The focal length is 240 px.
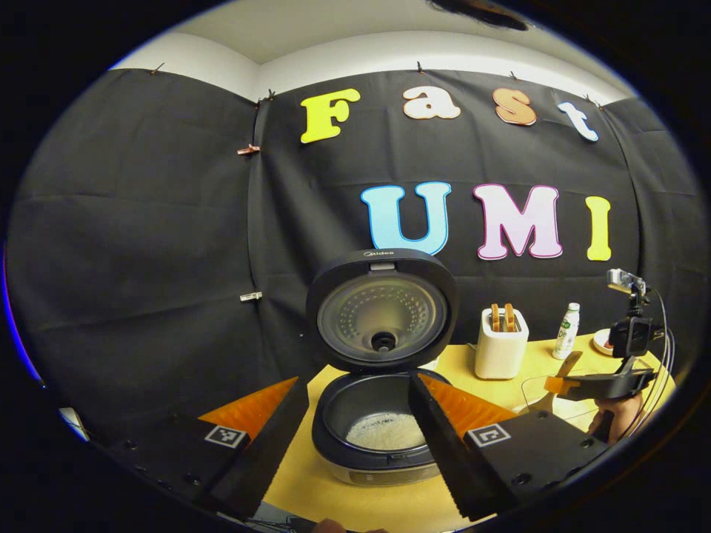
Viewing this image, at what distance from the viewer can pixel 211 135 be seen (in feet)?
2.38

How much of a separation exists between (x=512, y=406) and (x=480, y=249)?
0.61 m

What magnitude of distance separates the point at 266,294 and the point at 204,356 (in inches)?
16.77

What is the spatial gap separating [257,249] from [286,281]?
21.0 centimetres

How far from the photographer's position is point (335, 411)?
0.33 m

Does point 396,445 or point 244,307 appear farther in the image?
point 244,307

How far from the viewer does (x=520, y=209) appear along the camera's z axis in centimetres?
69.9

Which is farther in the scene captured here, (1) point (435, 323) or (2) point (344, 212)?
(2) point (344, 212)

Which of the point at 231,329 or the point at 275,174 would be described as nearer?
the point at 231,329

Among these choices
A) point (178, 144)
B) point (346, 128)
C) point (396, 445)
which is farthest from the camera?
point (346, 128)

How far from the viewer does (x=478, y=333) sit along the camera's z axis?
811mm

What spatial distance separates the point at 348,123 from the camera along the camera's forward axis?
0.84 meters

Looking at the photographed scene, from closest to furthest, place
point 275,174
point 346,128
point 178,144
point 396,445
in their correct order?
1. point 396,445
2. point 178,144
3. point 346,128
4. point 275,174

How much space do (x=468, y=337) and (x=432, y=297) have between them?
0.64m

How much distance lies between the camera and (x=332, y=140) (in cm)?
86.7

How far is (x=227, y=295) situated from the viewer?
84.1cm

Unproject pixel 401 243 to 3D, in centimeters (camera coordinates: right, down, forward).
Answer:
(17.1, -9.8, 85.9)

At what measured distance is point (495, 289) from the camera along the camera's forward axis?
0.78 m

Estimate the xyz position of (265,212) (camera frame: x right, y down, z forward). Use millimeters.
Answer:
(-402, -277, 980)

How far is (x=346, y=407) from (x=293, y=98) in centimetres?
140.1

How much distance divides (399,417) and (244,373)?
75.5 cm

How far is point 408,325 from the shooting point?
38.9cm

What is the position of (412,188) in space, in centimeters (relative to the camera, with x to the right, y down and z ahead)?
(21.2, -33.0, 81.7)
